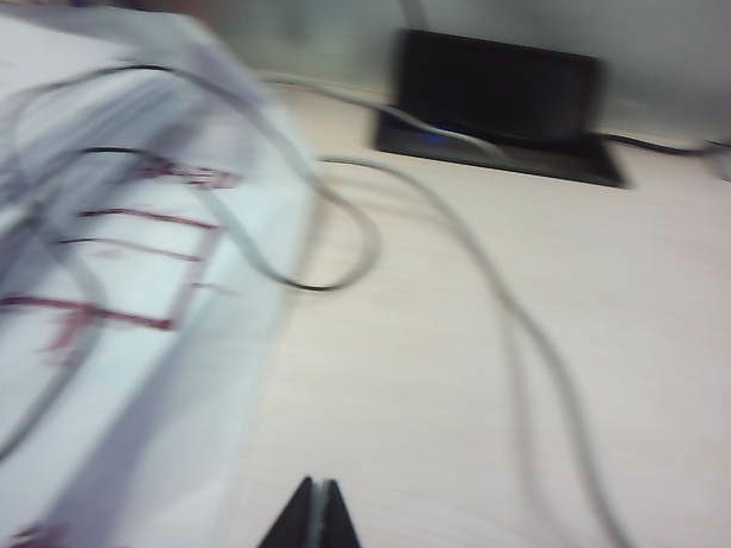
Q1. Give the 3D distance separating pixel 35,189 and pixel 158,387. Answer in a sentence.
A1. The actual distance between pixel 35,189 and pixel 158,387 is close to 14.4 centimetres.

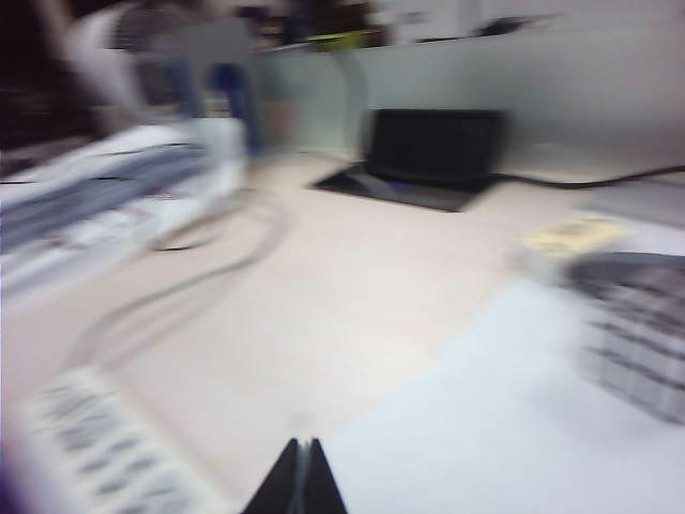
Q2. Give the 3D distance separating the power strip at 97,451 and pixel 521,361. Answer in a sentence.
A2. The actual distance between the power strip at 97,451 and pixel 521,361 is close to 26.8 centimetres.

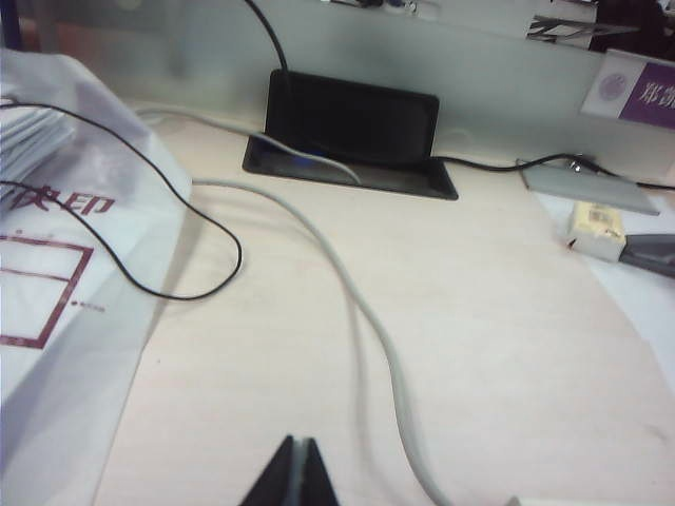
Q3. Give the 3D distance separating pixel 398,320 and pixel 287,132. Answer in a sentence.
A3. The actual distance between pixel 398,320 and pixel 287,132 is close to 34.1 centimetres.

